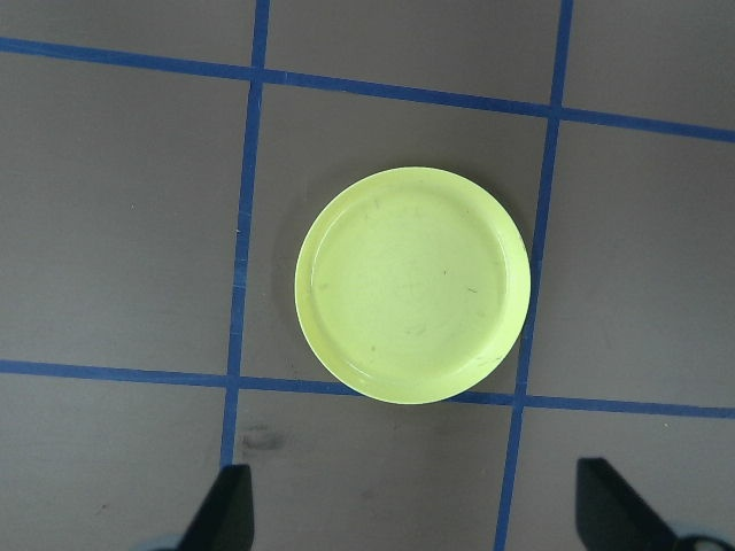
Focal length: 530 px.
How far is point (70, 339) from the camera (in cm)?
40.7
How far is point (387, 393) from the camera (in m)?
0.426
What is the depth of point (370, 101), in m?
0.410
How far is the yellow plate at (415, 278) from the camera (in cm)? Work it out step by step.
True size ≈ 18.6 cm
Edge pixels: (412, 168), (412, 403)
Apparent size = 403 − 168 = 235 px
Distance = focal length × true size / apparent size = 530 × 18.6 / 235 = 41.9 cm
